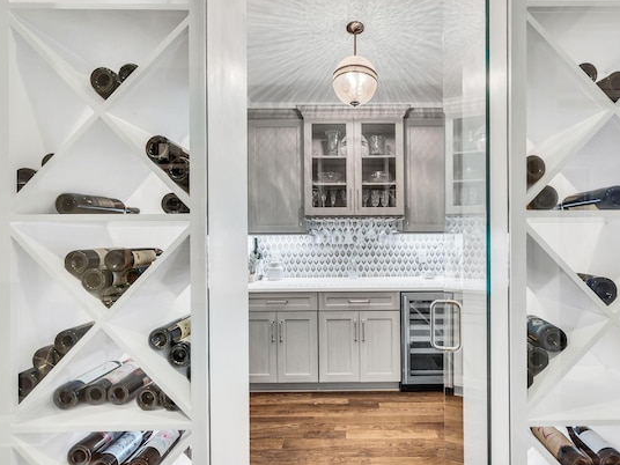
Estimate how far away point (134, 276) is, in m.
0.789
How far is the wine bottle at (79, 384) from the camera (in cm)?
77.2
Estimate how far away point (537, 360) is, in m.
0.692
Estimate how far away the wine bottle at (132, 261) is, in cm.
78.3
